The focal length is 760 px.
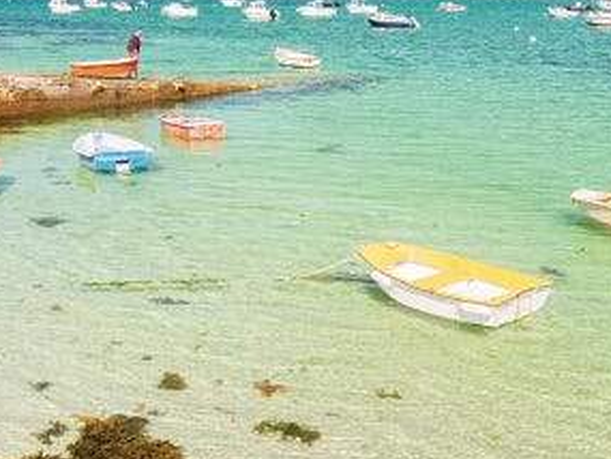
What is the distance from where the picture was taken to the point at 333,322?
515 inches

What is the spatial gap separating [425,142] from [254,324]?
56.1ft

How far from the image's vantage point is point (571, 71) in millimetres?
53066

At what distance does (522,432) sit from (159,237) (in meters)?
10.2

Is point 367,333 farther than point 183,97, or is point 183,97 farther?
point 183,97

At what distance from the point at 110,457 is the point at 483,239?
10.7 metres

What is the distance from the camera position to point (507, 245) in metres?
16.9

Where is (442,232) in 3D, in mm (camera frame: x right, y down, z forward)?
(3189, 66, 17749)

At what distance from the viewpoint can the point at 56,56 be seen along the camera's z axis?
194 ft

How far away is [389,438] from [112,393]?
3889mm

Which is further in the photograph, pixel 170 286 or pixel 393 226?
pixel 393 226

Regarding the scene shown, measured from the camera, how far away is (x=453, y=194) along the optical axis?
21175 mm

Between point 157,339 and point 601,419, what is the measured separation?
6717 millimetres

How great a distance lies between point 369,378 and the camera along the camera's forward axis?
36.8ft

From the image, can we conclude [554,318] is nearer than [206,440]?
No

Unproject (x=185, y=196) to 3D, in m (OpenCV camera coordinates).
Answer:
(-3.31, -0.93, 21.10)

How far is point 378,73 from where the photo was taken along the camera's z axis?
51.0 m

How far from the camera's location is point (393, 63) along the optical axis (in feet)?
194

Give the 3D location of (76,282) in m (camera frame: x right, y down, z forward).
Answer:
(-4.41, 1.00, 14.76)

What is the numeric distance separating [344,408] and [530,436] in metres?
2.44

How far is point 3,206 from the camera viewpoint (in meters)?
19.8

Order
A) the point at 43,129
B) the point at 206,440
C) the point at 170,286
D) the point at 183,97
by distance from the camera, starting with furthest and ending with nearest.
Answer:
the point at 183,97 → the point at 43,129 → the point at 170,286 → the point at 206,440

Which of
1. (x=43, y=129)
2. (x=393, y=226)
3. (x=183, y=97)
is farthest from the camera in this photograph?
(x=183, y=97)
